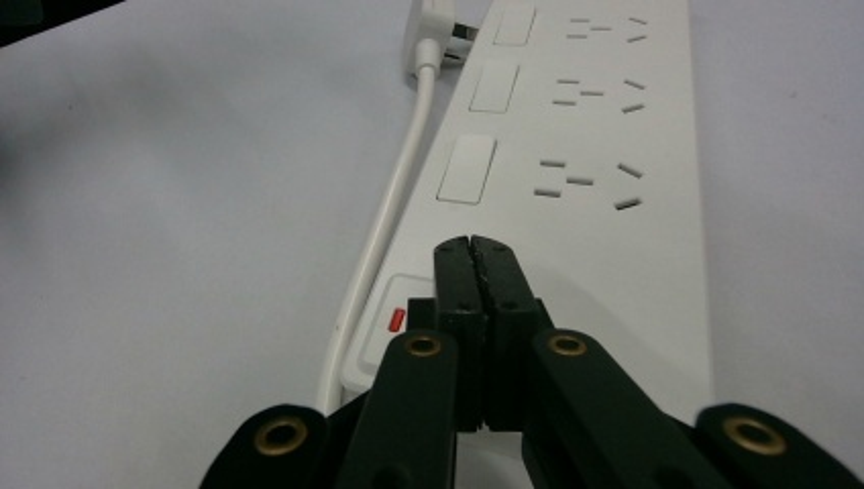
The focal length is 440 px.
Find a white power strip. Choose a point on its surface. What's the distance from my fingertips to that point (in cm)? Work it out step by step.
Where the fingertips would meet: pixel (466, 270), depth ≈ 11.2 cm
White power strip: pixel (559, 174), depth ≈ 13.9 cm
Ahead = object depth − fingertip depth = 13.9 − 11.2 = 2.7 cm
Right of the fingertips ≈ 3.1 cm
Down from the fingertips ≈ -2.8 cm
Distance = √(ahead² + right² + down²) = √(2.7² + 3.1² + (-2.8)²) = 5.0 cm
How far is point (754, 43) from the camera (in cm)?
20.2
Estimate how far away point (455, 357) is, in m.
0.07
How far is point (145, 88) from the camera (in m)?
0.25
